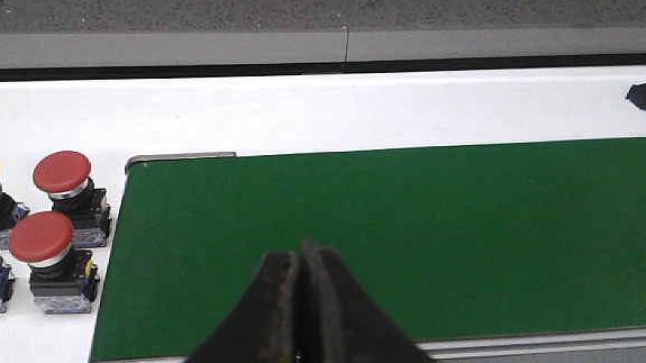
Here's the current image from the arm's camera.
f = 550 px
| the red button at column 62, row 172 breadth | 0.04m. |
